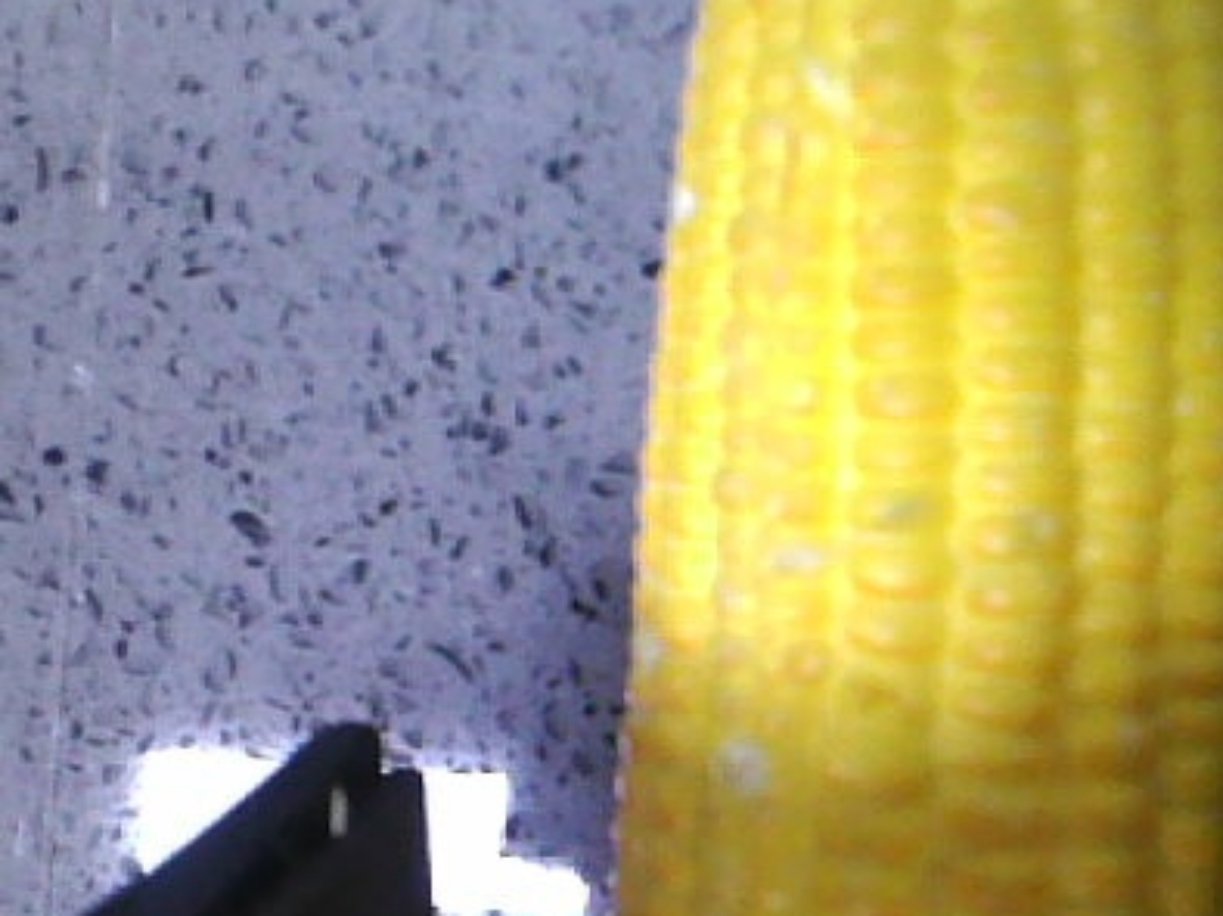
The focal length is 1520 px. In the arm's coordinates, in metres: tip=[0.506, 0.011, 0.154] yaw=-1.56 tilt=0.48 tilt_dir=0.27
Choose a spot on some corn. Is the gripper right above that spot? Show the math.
Corn: pixel (954, 473)
Going straight down, the gripper lands at: (873, 824)
Offset right in the image ≈ 0.008 m
Offset up in the image ≈ 0.026 m
Image right, in the arm's axes = (cos(yaw), sin(yaw)) = (cos(-1.56), sin(-1.56)) = (0.011, -1.000)
Image up, in the arm's axes = (-sin(yaw), cos(yaw)) = (1.000, 0.011)
Move = offset right × image right + offset up × image up = 0.008 × (0.011, -1.000) + 0.026 × (1.000, 0.011) = (0.026, -0.008) m
Goal = tip + move = (0.506, 0.011) + (0.026, -0.008) = (0.532, 0.003) m
Distance to move = √(0.026² + (-0.008)²) = 0.027 m
Lined up (within 0.02 m)? 0.027 ≥ 0.02, so no
